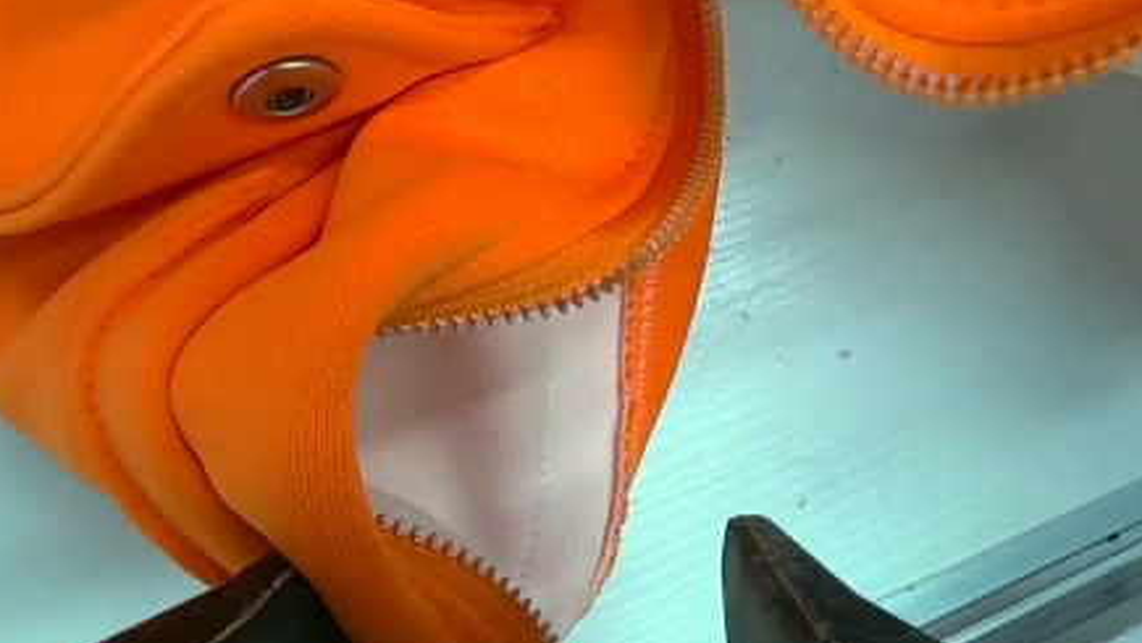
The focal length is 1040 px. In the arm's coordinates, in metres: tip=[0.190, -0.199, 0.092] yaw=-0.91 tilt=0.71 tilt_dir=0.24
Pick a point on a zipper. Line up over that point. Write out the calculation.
Zipper: pixel (828, 9)
Going straight down, the gripper lands at: (441, 410)
Offset right in the image ≈ 0.026 m
Offset up in the image ≈ 0.069 m
Image right, in the arm's axes = (cos(yaw), sin(yaw)) = (cos(-0.91), sin(-0.91)) = (0.614, -0.790)
Image up, in the arm's axes = (-sin(yaw), cos(yaw)) = (0.790, 0.614)
Move = offset right × image right + offset up × image up = 0.026 × (0.614, -0.790) + 0.069 × (0.790, 0.614) = (0.070, 0.022) m
New position = tip + move = (0.190, -0.199) + (0.070, 0.022) = (0.260, -0.177) m
Distance to move = √(0.070² + 0.022²) = 0.073 m
Lined up before the move (within 0.02 m)? 0.073 ≥ 0.02, so no
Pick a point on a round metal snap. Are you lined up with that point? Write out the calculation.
Round metal snap: pixel (297, 87)
Going straight down, the gripper lands at: (441, 410)
Offset right in the image ≈ -0.028 m
Offset up in the image ≈ 0.063 m
Image right, in the arm's axes = (cos(yaw), sin(yaw)) = (cos(-0.91), sin(-0.91)) = (0.614, -0.790)
Image up, in the arm's axes = (-sin(yaw), cos(yaw)) = (0.790, 0.614)
Move = offset right × image right + offset up × image up = -0.028 × (0.614, -0.790) + 0.063 × (0.790, 0.614) = (0.033, 0.061) m
New position = tip + move = (0.190, -0.199) + (0.033, 0.061) = (0.223, -0.138) m
Distance to move = √(0.033² + 0.061²) = 0.069 m
Lined up (within 0.02 m)? 0.069 ≥ 0.02, so no
